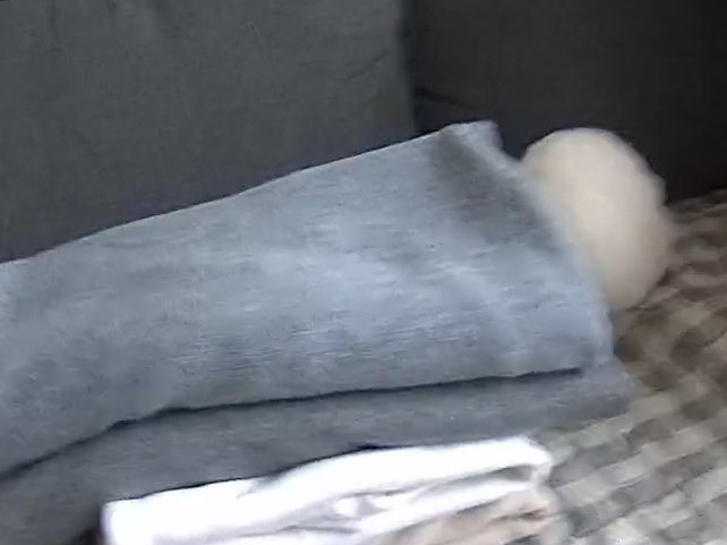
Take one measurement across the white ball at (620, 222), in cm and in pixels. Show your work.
Real size ≈ 10.6 cm
Endpoints: (553, 132), (661, 278)
Size in the image = √((661 − 553)² + (278 − 132)²) = 182 px
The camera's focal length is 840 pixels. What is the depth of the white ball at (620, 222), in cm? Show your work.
Depth = focal length × real size ÷ size in the image = 840 × 10.6 ÷ 182 = 48.9 cm
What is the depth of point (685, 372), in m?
0.439
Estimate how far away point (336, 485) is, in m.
0.311
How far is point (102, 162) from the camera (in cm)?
46.7
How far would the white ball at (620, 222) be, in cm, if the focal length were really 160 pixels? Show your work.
Depth = focal length × real size ÷ size in the image = 160 × 10.6 ÷ 182 = 9.3 cm
